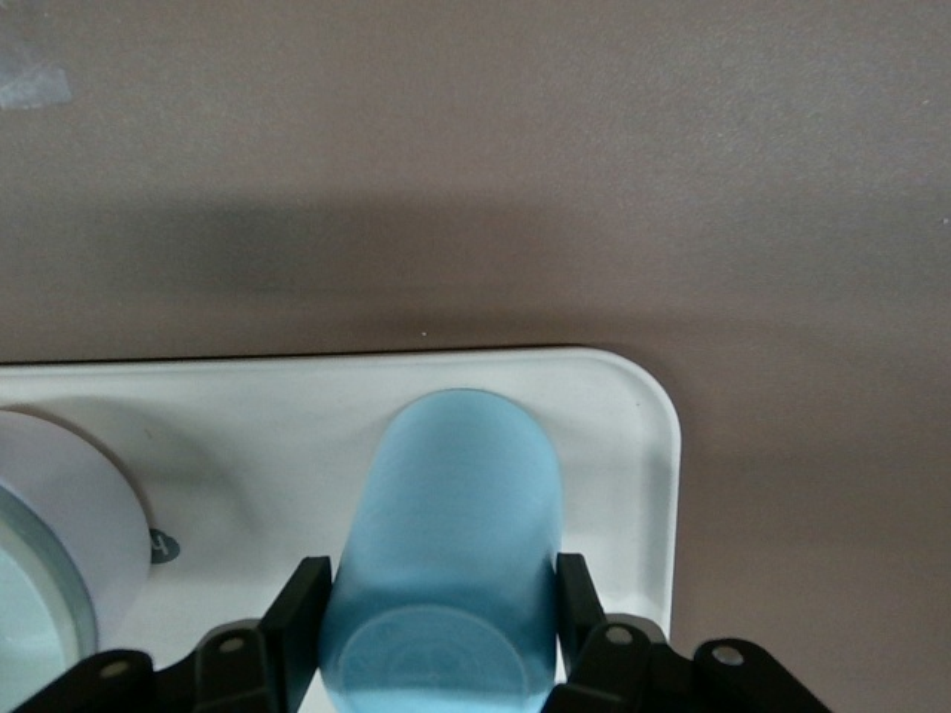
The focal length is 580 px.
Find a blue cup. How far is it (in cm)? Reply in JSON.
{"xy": [440, 617], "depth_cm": 12.1}
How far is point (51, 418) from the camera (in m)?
0.21
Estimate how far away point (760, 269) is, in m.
0.18
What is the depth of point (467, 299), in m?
0.19
